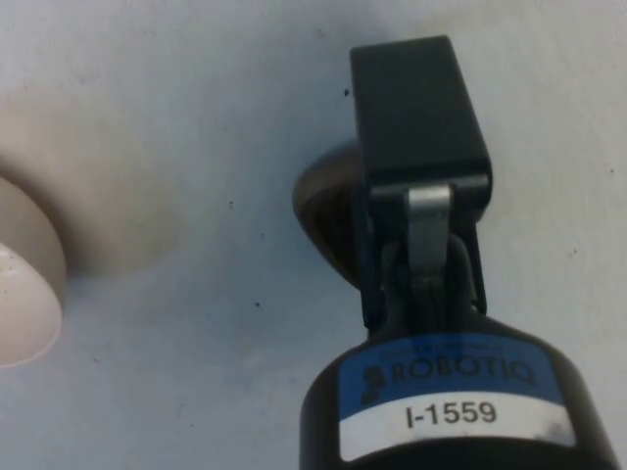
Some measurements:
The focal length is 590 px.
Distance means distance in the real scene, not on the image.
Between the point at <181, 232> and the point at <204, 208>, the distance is 0.9 inches.
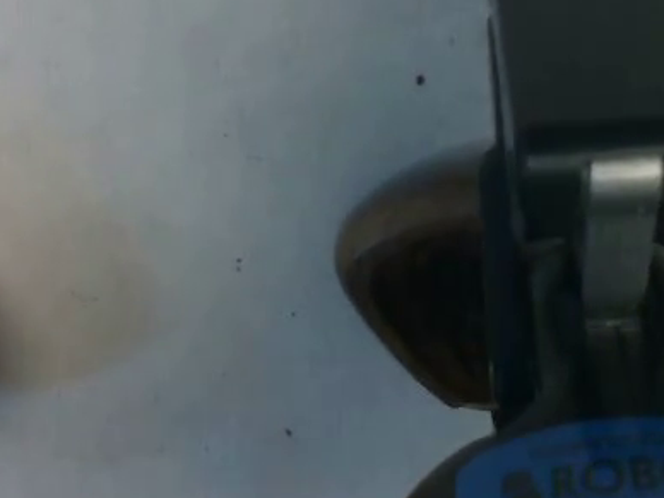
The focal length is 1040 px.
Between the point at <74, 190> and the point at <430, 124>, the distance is 4.0 inches.
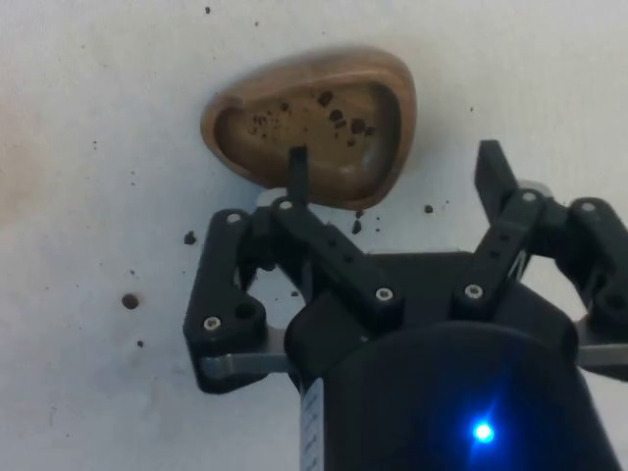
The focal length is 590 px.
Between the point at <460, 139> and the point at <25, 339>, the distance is 10.8 inches.
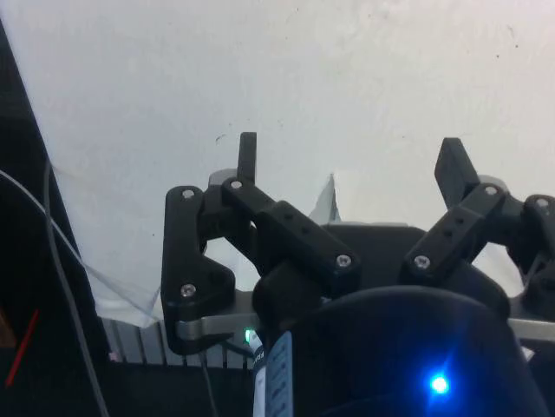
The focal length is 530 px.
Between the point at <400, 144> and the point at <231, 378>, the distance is 25.4 inches.
